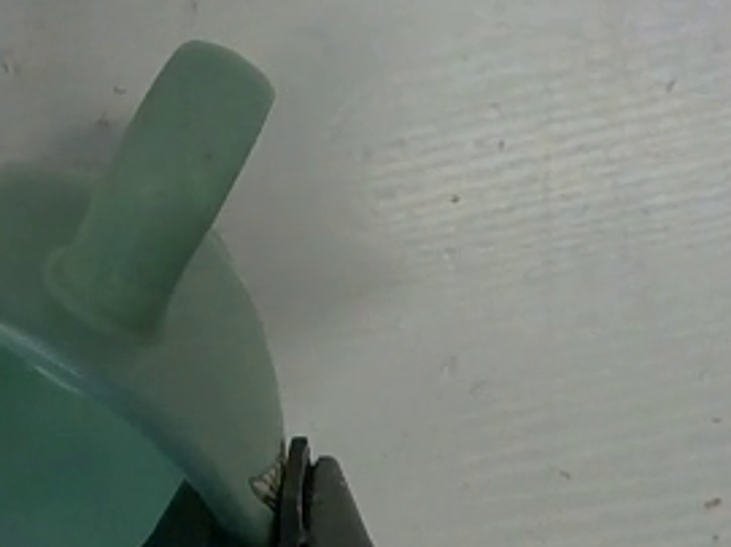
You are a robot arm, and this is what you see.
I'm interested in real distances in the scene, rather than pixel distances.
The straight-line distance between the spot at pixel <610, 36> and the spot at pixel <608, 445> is 0.082 metres.
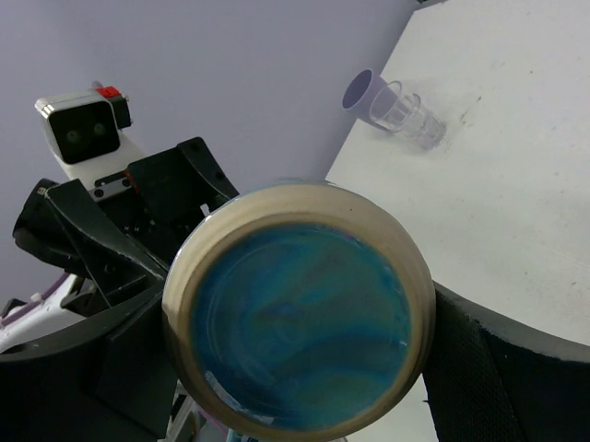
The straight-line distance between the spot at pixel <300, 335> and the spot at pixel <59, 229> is 0.260 metres.
